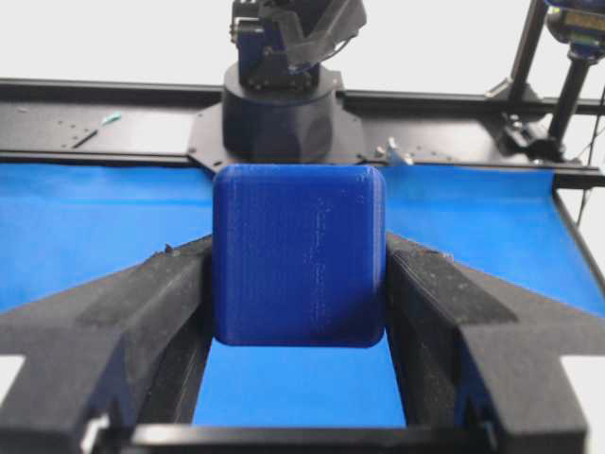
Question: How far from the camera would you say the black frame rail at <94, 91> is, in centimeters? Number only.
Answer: 78.0

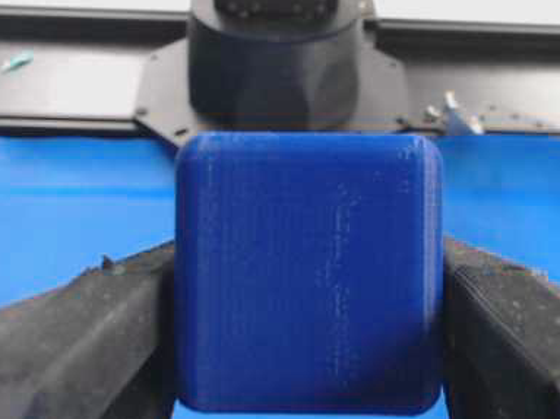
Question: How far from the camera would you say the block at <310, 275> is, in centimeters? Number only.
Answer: 13.5

